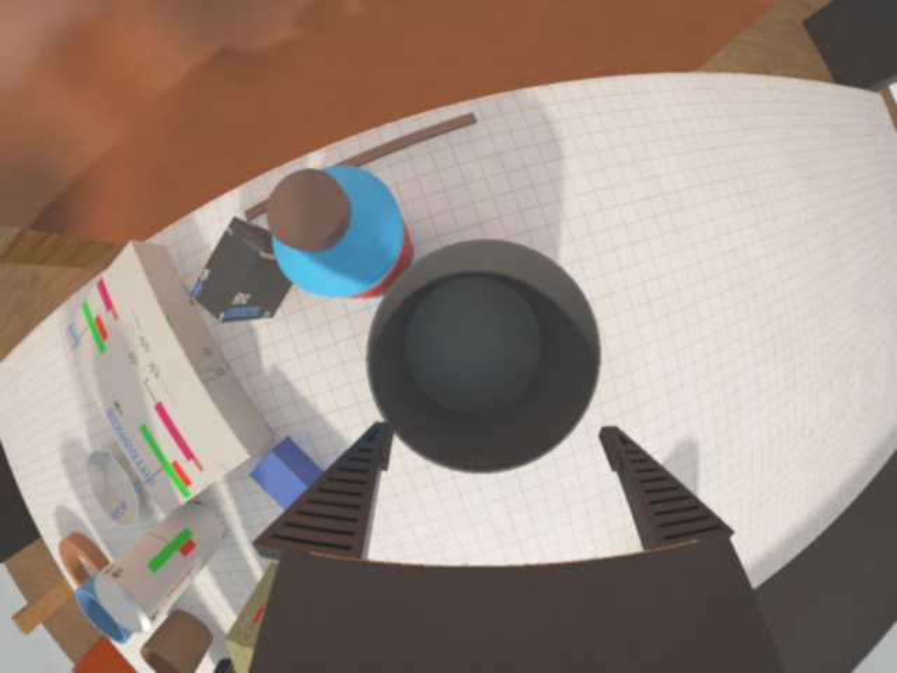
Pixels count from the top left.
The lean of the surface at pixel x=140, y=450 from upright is 90°.
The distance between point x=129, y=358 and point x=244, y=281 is 13.7 cm.
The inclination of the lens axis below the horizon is 85°.
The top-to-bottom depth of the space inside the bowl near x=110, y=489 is 1.9 cm.
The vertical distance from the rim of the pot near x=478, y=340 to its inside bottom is 7.1 cm.
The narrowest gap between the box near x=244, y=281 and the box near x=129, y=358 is 4.3 cm.
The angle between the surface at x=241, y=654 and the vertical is 89°.
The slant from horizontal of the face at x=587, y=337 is 85°.
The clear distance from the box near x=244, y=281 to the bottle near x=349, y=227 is 1.1 cm.
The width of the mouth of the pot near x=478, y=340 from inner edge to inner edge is 11.9 cm.
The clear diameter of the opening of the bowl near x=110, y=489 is 7.8 cm.
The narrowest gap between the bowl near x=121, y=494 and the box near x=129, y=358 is 4.1 cm.
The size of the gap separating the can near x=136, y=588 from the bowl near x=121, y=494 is 3.7 cm.
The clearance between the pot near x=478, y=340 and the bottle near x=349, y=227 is 0.4 cm.
